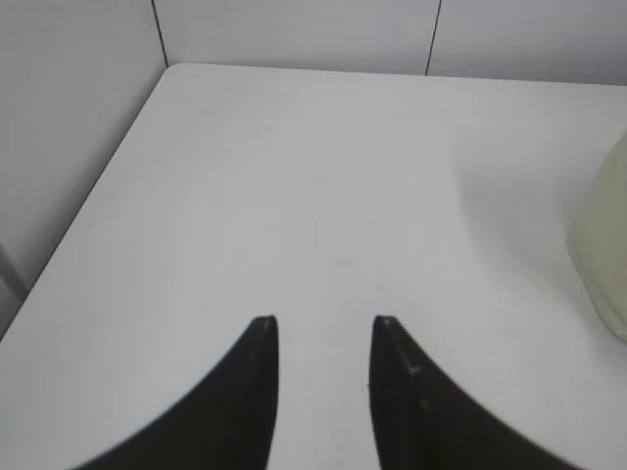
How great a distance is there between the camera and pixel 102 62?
58.7cm

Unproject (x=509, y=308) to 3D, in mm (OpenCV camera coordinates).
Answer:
(169, 78, 418)

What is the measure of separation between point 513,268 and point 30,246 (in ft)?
1.517

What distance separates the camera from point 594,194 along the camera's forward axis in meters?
0.430

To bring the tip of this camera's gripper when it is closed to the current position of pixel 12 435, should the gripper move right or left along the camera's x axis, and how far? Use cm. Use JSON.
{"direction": "left", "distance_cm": 21.4}

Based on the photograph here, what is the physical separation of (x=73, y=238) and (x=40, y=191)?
0.064 metres

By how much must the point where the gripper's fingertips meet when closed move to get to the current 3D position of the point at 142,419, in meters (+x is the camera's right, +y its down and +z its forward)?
(-0.125, 0.109, 0.229)

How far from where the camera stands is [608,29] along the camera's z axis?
0.723 meters

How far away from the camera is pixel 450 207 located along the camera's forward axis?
1.654 feet

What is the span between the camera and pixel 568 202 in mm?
513

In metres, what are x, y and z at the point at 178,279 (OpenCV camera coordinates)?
(-0.121, 0.055, 0.436)

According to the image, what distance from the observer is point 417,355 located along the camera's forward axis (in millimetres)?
96

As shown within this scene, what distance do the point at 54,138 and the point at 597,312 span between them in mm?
544

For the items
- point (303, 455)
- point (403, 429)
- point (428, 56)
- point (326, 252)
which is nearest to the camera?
point (403, 429)

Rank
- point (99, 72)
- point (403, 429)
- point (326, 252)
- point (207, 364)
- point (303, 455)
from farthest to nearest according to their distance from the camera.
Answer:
point (99, 72) > point (326, 252) > point (207, 364) > point (303, 455) > point (403, 429)

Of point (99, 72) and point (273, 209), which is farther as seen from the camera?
point (99, 72)

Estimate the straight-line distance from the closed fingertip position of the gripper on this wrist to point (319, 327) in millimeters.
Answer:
288

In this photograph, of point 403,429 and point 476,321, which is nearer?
point 403,429

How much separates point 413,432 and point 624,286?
39.4cm

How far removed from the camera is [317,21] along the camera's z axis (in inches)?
28.40

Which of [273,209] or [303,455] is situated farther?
[273,209]

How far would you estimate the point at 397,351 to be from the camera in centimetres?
9.7

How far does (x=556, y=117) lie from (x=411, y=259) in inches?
12.71

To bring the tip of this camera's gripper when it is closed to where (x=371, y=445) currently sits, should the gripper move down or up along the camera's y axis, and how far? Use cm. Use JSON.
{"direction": "down", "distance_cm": 12.2}

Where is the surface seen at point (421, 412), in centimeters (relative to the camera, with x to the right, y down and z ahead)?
(1.7, 3.1, 7.7)

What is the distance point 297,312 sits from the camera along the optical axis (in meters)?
0.412

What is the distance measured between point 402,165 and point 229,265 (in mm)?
231
